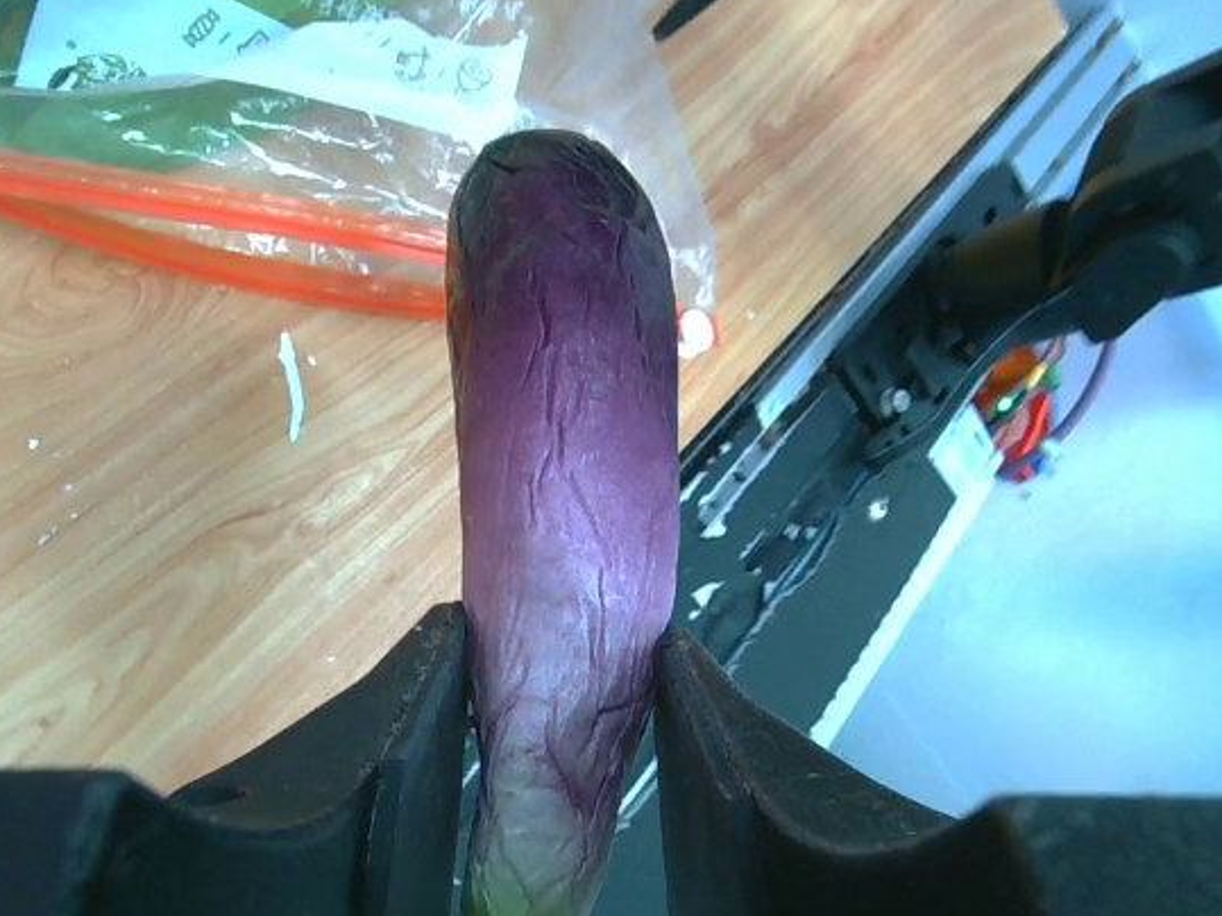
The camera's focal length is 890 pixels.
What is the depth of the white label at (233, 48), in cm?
23.7
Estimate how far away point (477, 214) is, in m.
0.135
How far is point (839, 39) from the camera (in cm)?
43.3
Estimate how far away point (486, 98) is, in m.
0.265
